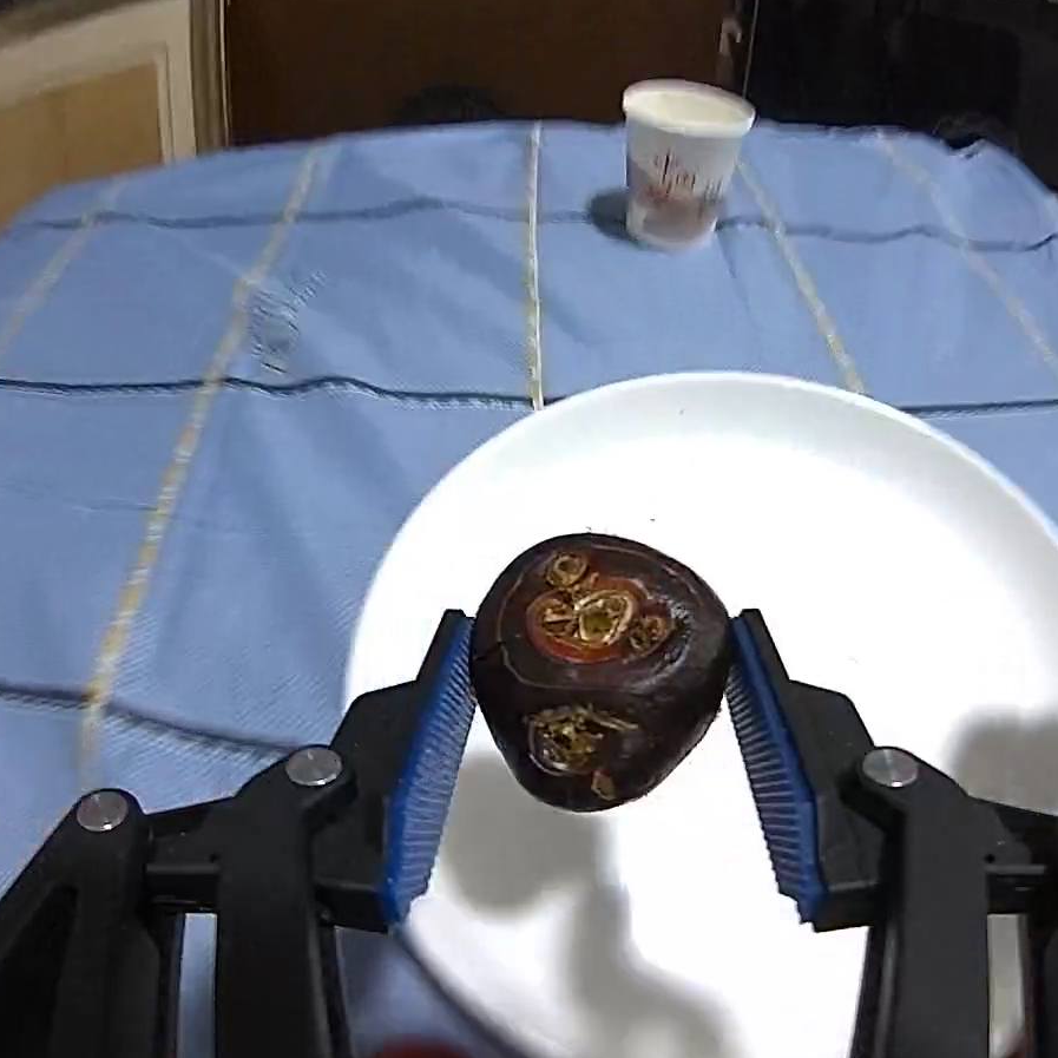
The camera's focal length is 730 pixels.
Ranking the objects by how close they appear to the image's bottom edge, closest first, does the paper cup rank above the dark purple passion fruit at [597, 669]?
No.

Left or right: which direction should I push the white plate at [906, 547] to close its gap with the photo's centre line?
Left.

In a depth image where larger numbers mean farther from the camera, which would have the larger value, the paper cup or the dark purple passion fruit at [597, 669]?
The paper cup.

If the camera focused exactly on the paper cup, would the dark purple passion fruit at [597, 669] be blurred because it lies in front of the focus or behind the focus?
In front of the focus.

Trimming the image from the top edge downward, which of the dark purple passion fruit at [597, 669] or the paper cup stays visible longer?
The dark purple passion fruit.

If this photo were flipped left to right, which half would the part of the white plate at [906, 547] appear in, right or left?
Left.

